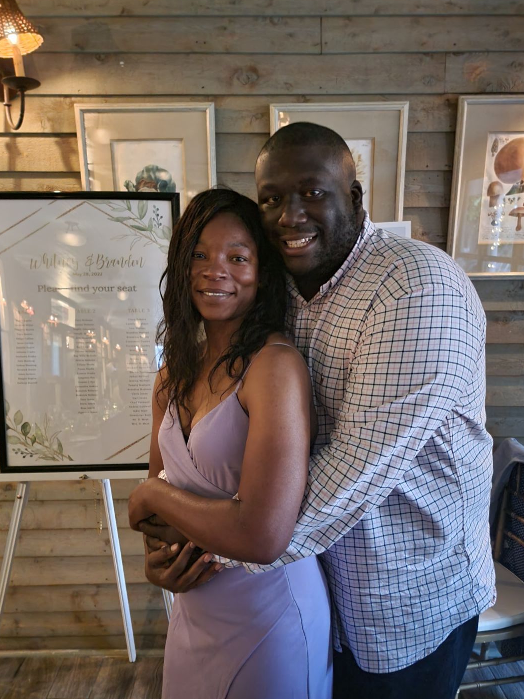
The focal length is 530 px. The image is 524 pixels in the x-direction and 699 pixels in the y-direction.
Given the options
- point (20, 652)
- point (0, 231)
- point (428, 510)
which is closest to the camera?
point (428, 510)

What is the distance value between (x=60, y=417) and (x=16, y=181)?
3.06ft

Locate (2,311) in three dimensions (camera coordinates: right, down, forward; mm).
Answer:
(-834, -122, 1729)

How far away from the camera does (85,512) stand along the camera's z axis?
2175 mm

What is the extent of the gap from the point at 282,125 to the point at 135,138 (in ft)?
1.75

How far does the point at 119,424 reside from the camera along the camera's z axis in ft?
5.85

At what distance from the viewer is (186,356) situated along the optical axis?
1.13 meters

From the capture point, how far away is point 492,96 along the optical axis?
1.94 m

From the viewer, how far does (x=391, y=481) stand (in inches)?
35.7

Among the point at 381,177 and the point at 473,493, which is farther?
the point at 381,177

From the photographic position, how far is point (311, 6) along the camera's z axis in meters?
1.92

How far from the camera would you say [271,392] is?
91 centimetres

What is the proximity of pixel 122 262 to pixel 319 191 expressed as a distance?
901 millimetres

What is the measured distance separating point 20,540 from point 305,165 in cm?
195

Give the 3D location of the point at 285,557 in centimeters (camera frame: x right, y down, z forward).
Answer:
(4, 37, 93)

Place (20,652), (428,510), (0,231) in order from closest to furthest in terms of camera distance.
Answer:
(428,510) < (0,231) < (20,652)

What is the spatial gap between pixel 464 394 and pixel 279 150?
0.58m

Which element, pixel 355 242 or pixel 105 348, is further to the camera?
pixel 105 348

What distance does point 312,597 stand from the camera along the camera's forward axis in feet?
3.33

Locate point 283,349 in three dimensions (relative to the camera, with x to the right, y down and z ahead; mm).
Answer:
(40, 0, 978)

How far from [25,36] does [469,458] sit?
1882 mm

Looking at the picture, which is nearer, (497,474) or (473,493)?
(473,493)

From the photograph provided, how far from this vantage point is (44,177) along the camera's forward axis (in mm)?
2028
